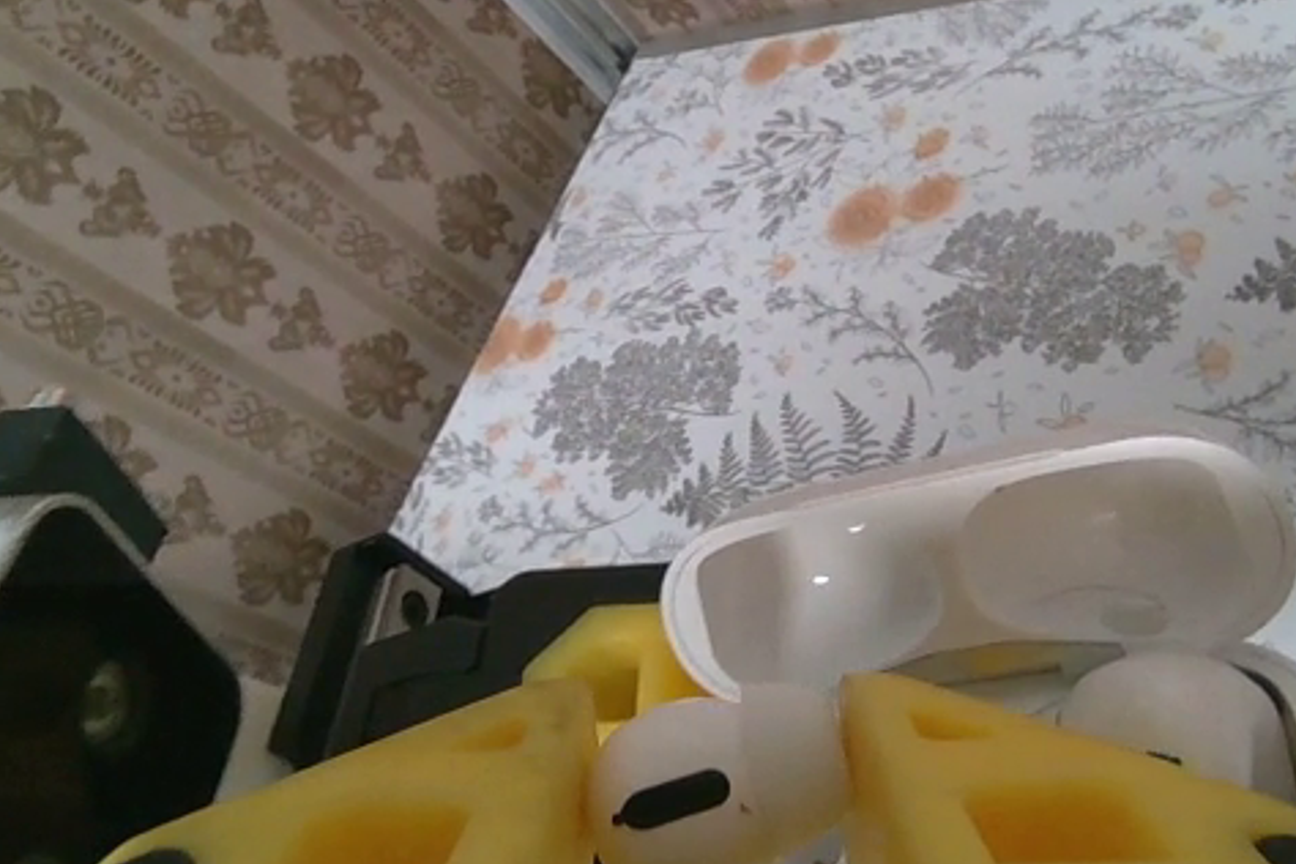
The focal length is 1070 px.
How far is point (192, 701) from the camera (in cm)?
11.0
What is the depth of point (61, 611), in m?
0.09
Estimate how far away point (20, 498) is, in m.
0.09
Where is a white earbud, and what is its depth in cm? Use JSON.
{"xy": [1198, 714], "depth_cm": 8.7}
